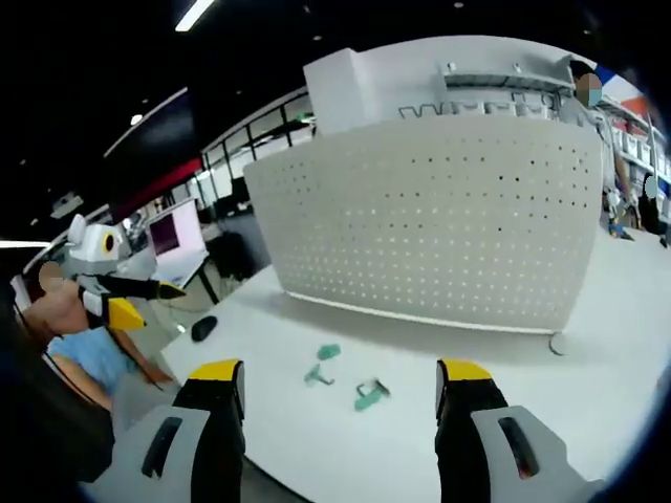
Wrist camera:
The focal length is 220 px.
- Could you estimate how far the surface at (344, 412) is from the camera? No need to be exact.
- 0.28 meters
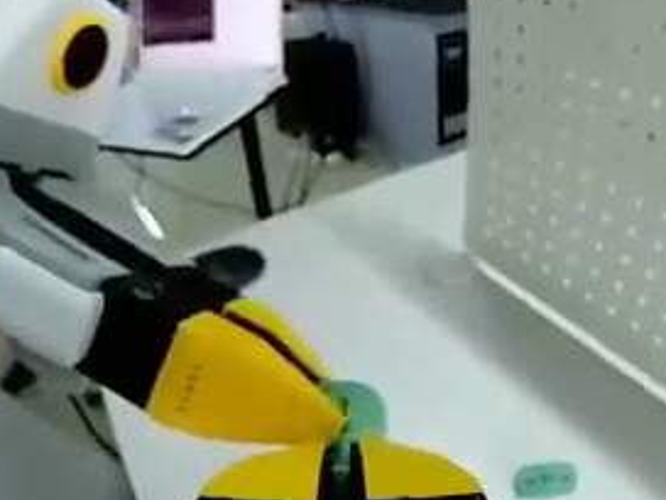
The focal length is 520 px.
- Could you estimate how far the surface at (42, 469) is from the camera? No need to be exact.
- 0.29 meters
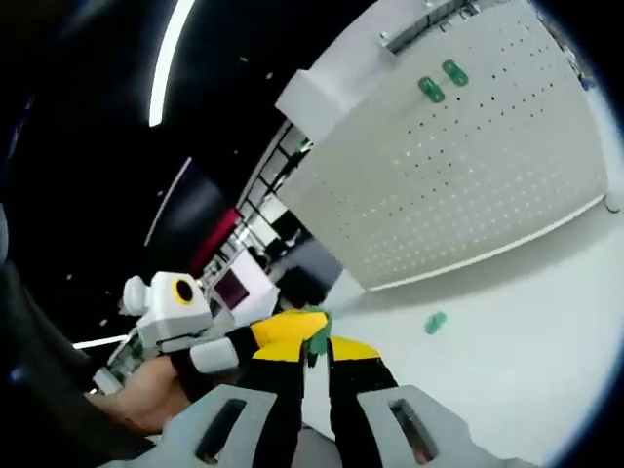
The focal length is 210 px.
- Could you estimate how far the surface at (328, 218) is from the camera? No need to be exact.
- 0.48 meters
